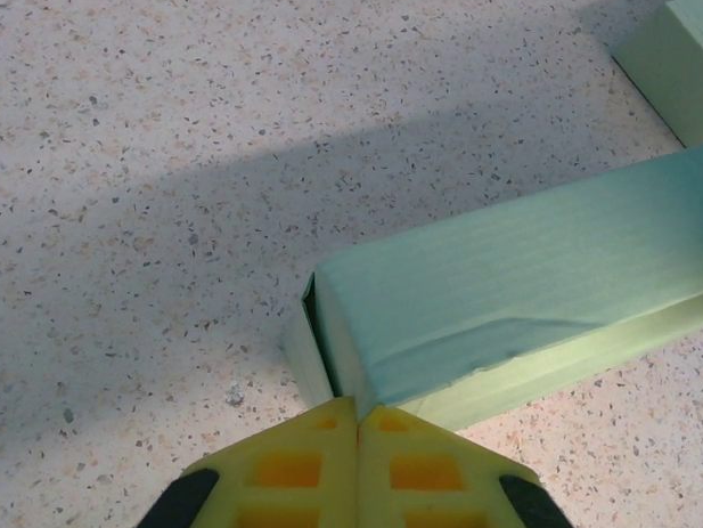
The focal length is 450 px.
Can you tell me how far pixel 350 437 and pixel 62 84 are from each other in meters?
0.222

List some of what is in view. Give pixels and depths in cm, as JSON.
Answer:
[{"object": "box", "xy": [524, 275], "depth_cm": 9.7}]

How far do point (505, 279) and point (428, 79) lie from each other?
0.179m

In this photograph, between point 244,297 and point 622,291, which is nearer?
point 622,291

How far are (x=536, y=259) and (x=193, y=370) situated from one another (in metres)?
0.145

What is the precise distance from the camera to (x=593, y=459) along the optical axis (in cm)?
20.2

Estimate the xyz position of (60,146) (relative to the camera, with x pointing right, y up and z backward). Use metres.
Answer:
(-0.132, 0.053, -0.200)

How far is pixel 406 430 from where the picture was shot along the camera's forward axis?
76 mm

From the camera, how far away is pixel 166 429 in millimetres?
178

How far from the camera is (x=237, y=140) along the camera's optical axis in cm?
21.4

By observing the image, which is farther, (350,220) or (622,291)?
(350,220)

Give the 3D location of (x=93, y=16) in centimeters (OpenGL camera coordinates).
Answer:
(-12.9, 12.3, -21.9)

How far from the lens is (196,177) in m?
0.207

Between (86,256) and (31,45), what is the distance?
0.361 feet

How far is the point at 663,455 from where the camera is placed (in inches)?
8.18

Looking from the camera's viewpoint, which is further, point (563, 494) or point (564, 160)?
point (564, 160)

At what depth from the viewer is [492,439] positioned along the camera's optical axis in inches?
7.77

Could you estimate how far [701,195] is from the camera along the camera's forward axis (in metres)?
0.114
